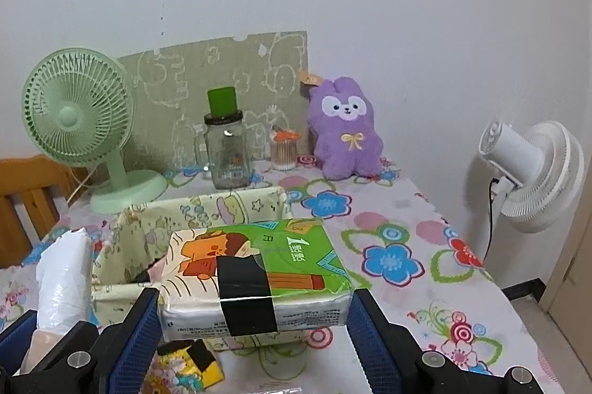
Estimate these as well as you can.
> A tight bounding box around the white fan must grow to also include the green tissue pack. Which side edge has to be pushed outward, the left or right one?
left
> If this image had been mistakenly mirrored left-to-right, on which side of the small yellow packet near [179, 371] would the white fan appear, left or right?
left
> To touch the white fan, would the camera have to travel farther than the small yellow packet near [179, 371] is from it?
yes
> A scanner reads this picture one horizontal line at a time, beginning with the bottom line. Which of the green tissue pack or the white fan does it reach first?
the green tissue pack
